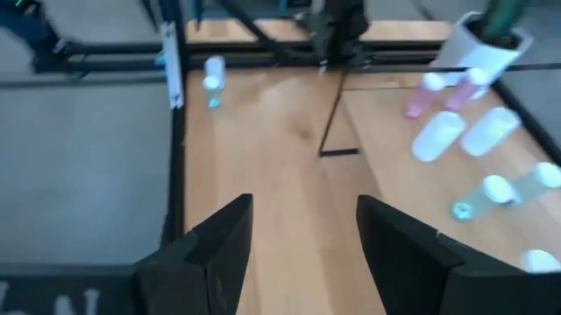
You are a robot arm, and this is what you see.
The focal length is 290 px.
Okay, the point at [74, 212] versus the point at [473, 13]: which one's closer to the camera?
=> The point at [473, 13].
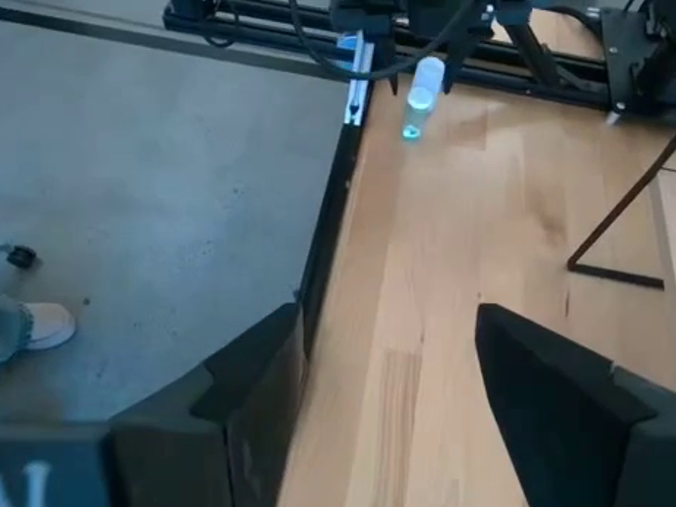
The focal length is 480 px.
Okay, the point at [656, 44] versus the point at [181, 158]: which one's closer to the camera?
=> The point at [656, 44].
